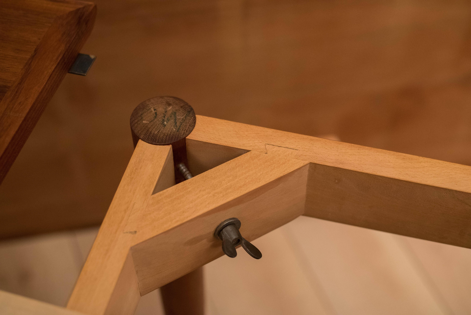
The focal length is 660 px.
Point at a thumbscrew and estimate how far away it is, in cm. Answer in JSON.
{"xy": [234, 238], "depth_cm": 37.1}
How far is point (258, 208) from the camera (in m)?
0.390
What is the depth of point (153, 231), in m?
0.350
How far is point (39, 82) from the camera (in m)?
0.404
